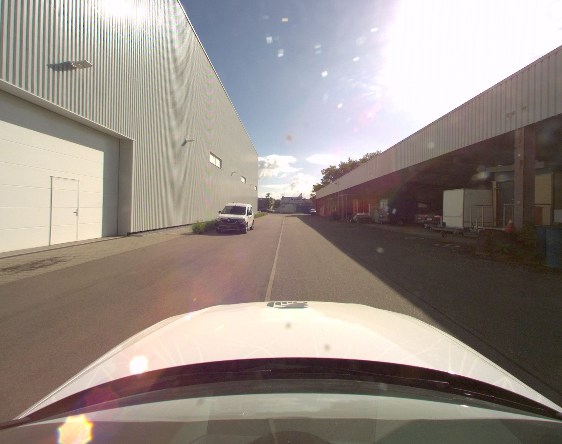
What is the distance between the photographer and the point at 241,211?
16.6 metres

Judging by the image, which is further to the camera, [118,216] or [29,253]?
[118,216]

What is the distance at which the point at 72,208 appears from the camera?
9.14 m

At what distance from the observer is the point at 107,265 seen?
20.1 ft

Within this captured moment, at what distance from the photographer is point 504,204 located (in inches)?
360

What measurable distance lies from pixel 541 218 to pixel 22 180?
17.0 metres

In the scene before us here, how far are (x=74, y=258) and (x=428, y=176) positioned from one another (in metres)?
29.0

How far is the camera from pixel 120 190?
451 inches

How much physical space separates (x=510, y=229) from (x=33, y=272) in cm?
1228

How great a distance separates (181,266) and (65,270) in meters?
2.31

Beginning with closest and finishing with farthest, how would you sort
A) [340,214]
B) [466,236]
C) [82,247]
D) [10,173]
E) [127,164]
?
[10,173] < [82,247] < [466,236] < [127,164] < [340,214]

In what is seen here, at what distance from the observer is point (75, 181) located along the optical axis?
9.18 meters

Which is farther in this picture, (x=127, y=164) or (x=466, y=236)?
(x=127, y=164)

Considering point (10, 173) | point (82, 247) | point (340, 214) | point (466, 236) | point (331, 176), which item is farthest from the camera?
point (331, 176)

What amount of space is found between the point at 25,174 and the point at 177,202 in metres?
8.81

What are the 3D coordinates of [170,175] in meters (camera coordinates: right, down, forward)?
(-6.78, -2.81, 15.19)

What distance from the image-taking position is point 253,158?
167 feet

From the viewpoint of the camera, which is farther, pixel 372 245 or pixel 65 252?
pixel 372 245

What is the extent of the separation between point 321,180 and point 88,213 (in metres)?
58.4

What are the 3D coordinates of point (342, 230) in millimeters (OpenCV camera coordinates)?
(4206, 538, 16895)

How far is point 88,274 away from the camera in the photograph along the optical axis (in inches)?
211

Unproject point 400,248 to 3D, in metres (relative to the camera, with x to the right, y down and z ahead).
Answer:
(4.40, 0.95, 9.13)

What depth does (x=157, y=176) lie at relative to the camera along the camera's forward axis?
1358cm
